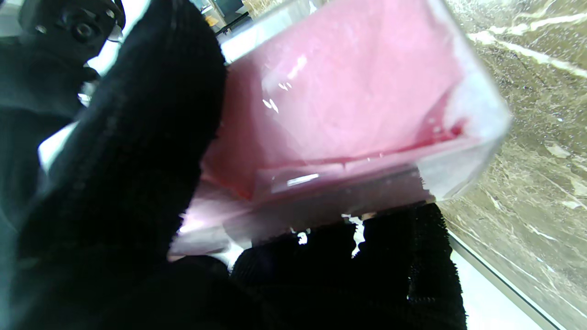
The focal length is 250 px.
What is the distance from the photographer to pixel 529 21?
147 millimetres

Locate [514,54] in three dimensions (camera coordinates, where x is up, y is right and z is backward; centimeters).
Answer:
(7.8, 14.7, -16.7)

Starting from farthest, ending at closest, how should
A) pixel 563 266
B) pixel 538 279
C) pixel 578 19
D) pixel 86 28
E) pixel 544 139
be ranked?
1. pixel 538 279
2. pixel 563 266
3. pixel 544 139
4. pixel 86 28
5. pixel 578 19

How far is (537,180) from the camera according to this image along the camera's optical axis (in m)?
0.221

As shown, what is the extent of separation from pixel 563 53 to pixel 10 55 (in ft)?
1.066

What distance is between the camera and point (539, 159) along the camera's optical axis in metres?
0.204

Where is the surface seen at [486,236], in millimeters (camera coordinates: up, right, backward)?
(-102, 284, -373)

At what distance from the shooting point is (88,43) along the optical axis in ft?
0.513

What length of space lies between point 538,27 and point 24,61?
30.8 cm

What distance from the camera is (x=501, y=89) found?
192mm

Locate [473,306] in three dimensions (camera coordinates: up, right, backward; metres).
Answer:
(-0.264, 0.338, -0.473)

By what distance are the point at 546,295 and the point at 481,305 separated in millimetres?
160

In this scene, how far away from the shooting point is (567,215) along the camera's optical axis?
0.709ft

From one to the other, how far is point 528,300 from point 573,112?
389mm

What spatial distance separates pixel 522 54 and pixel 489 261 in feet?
1.297

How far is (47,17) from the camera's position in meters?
0.141

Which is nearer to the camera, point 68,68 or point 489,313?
point 68,68

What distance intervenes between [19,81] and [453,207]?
512 mm

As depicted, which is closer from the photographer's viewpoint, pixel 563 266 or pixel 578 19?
pixel 578 19

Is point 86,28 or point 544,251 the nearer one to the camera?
point 86,28

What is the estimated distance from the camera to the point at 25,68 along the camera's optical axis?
0.493 ft

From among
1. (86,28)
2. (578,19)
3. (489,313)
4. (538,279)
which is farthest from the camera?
(489,313)

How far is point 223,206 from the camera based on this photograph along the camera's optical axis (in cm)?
8.2
